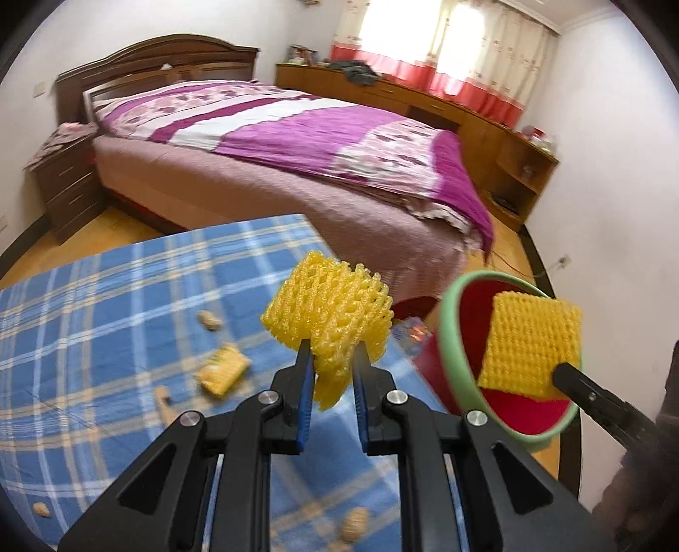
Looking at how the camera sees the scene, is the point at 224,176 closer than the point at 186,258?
No

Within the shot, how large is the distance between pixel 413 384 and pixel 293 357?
4.52 inches

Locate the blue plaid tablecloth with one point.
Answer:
[106, 305]

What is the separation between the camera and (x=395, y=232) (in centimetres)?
63.1

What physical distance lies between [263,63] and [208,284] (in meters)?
3.251

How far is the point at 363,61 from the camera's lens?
7.542ft

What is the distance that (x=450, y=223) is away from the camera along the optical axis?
1.961ft

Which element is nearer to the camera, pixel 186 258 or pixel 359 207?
pixel 186 258

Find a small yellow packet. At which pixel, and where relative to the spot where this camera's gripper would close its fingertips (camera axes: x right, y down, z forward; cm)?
[221,370], offset (-9.0, 3.6, 5.2)

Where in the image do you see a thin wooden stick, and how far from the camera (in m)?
(163, 396), 0.158 m

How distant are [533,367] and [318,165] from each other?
69.4 centimetres

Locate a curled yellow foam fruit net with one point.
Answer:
[327,310]

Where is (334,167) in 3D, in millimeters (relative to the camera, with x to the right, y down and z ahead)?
(-7, -312, 675)

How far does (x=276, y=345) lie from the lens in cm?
22.8

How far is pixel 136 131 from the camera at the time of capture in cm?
84.8

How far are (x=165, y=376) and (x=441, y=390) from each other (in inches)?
10.58

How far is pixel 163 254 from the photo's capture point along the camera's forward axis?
271mm

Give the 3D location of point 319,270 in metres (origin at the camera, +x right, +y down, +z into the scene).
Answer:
(-0.009, -0.005, 0.135)

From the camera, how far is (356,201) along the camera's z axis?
2.153 ft

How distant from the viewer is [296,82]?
247.5 cm

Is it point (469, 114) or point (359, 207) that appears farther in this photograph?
point (469, 114)
